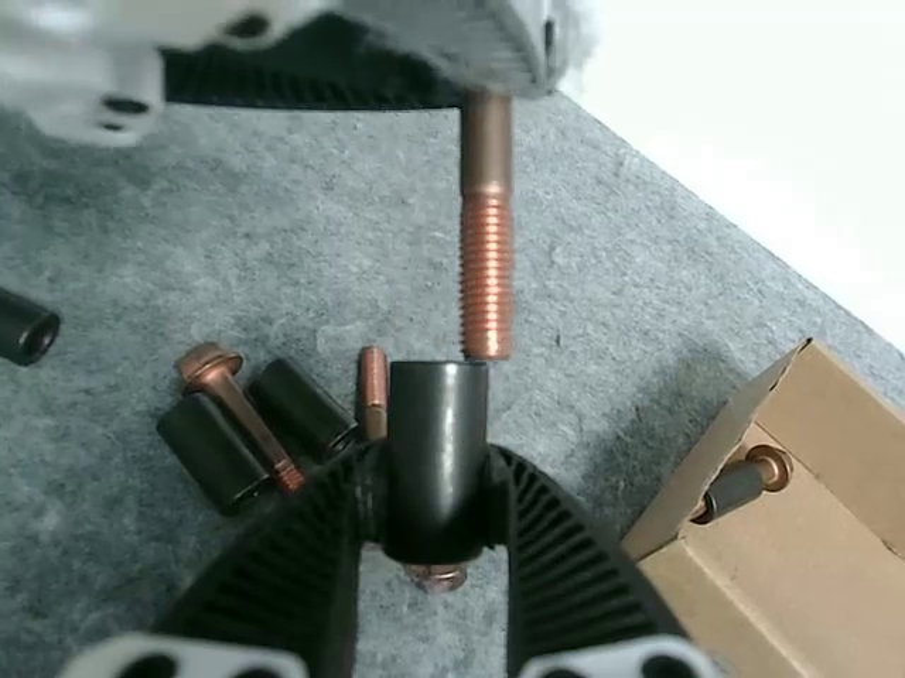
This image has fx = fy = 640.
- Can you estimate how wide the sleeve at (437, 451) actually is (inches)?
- Somewhere near 0.7 inches.
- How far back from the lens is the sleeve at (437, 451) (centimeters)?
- 11.5 centimeters or so.
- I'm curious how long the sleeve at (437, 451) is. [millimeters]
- It's 36 millimeters long.
